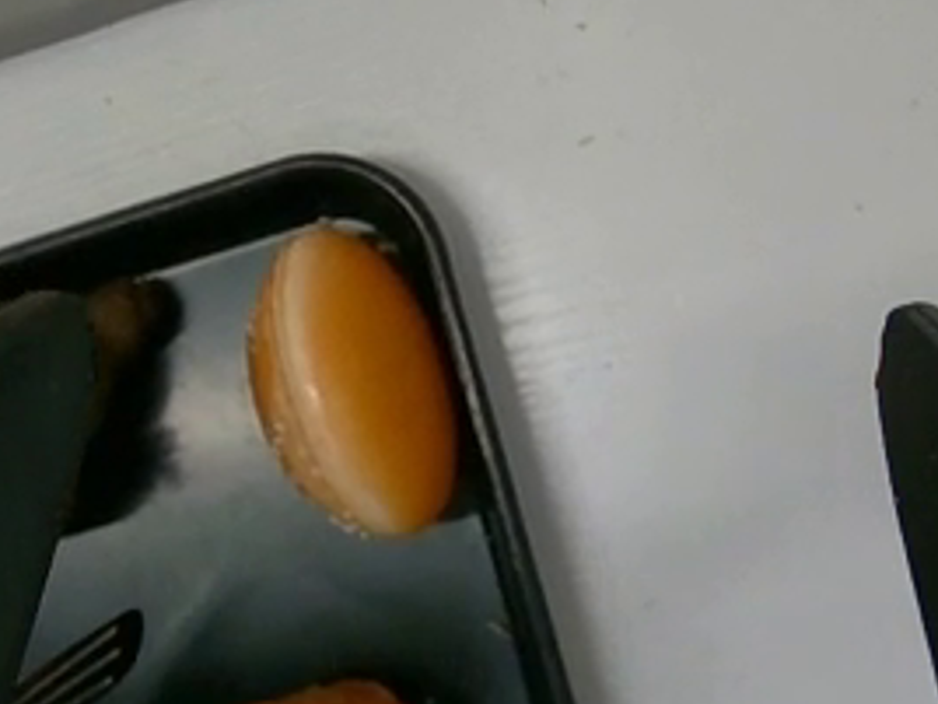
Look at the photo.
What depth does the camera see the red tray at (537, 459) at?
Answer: Red tray not found
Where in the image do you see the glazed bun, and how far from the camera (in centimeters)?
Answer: (355, 376), 35.2 cm
